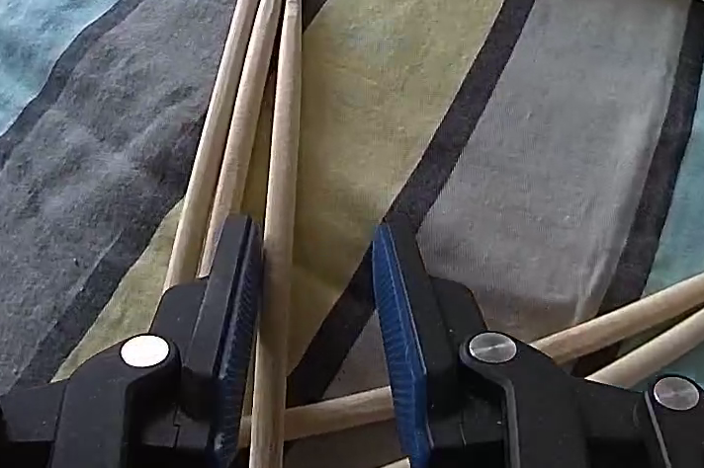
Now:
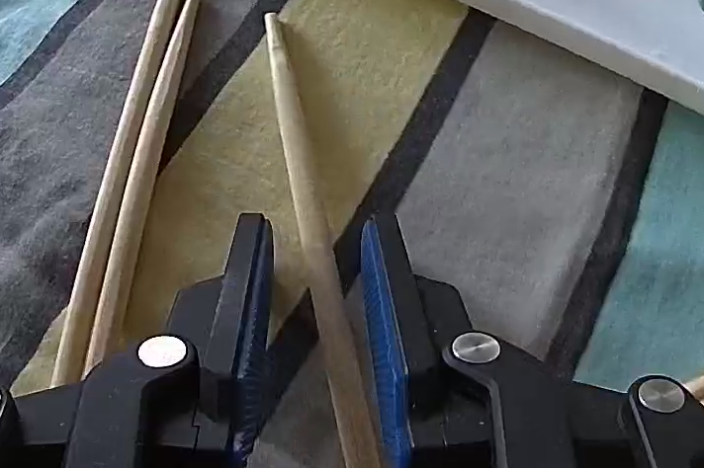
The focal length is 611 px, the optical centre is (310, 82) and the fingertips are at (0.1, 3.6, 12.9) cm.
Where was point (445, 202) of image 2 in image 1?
[531, 94]
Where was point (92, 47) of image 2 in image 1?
out of view
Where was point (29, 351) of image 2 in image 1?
[140, 246]
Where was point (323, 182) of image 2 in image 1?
[420, 80]
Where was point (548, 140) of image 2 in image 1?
[613, 43]
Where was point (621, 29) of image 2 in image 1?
out of view
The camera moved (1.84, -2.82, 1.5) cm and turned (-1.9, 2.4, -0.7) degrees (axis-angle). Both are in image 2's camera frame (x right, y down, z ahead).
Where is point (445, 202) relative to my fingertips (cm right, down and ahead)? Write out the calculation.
Match in image 1: (531, 94)
Lens distortion: small
Corrected for the turn = (531, 94) rotated by (1.9, -2.4, 0.7) degrees = (502, 76)
Disparity in y = 76 - 202 = -126 px
Pixels from centre = 76 - 82 = -6 px
Depth = (focal length × move down - pixels from centre × move ahead) / disparity = (611 × (-2.82) - (-6) × 1.5) / (-126) = (-1723.02 - (-9)) / (-126) = -1714.02 / (-126) = 13.6 cm
Right of the camera ≈ 3.1 cm
Down from the camera ≈ 2.8 cm
Offset = (right, down, depth) - fingertips = (3.1, 2.8, 13.6) - (0.1, 3.6, 12.9) = (3.0, -0.8, 0.7) cm
Would the fingertips close on that exact spot? maybe
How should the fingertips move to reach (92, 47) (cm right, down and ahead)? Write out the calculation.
Match in image 1: out of view, so can't triangulate
Depth by eye ≈ 16.3 cm
Right of the camera ≈ -6.1 cm
Down from the camera ≈ -1.0 cm
Offset = (right, down, depth) - fingertips = (-6.1, -1.0, 16.3) - (0.1, 3.6, 12.9) = (-6.2, -4.6, 3.4) cm
Would the fingertips close on that exact spot? no
